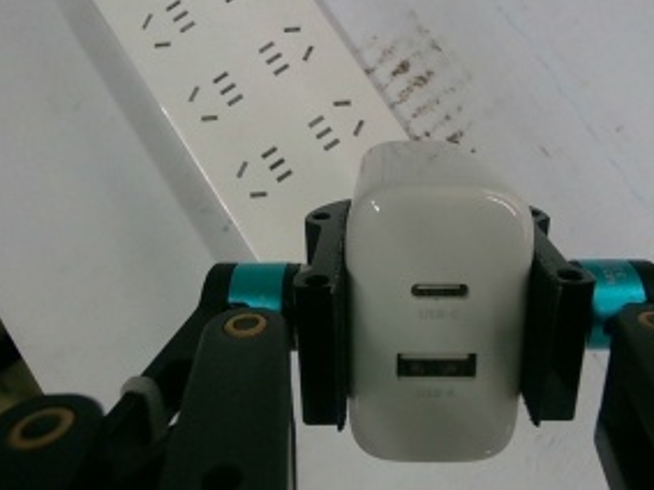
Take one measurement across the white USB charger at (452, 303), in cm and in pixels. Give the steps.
Physical span: about 2.8 cm
Edges: (352, 296), (523, 309)
Apparent span = sqrt((523 - 352)^2 + (309 - 296)^2) = 171 px
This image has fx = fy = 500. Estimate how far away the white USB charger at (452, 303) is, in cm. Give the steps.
Distance from the camera = focal length * physical span / apparent span = 500 * 2.8 / 171 = 8.2 cm
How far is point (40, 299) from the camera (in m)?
0.252
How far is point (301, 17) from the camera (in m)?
0.230
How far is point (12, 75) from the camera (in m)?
0.262
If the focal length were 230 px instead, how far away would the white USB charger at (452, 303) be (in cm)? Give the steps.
Distance from the camera = focal length * physical span / apparent span = 230 * 2.8 / 171 = 3.8 cm
